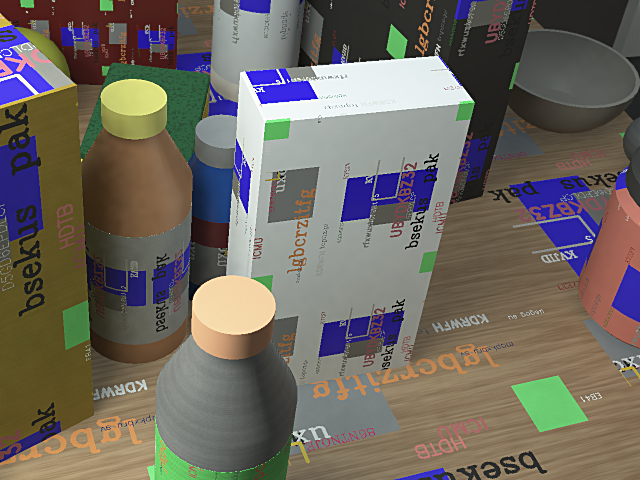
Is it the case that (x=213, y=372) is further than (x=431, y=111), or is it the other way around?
(x=431, y=111)

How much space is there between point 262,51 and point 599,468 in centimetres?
36.2

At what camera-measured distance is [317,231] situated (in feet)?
1.549

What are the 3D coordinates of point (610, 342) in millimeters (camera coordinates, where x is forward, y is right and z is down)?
(597, 170, 60)

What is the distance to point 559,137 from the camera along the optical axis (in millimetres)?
754

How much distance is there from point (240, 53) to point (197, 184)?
0.681 feet

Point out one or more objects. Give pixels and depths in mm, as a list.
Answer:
- bottle [136,227]: 481 mm
- bowl [571,81]: 795 mm

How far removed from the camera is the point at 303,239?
0.473 m

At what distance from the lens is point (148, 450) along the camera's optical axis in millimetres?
503

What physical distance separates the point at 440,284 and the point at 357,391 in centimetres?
10.4

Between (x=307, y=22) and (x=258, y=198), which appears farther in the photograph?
(x=307, y=22)

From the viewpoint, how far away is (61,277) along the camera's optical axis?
17.36 inches

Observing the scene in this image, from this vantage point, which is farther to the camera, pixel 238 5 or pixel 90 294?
pixel 238 5

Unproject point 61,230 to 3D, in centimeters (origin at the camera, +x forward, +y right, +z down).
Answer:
(42.5, -10.8, -0.4)

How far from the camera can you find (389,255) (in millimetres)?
499

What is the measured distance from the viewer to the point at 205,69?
2.525ft

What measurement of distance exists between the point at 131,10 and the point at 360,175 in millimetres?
313

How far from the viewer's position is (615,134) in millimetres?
766
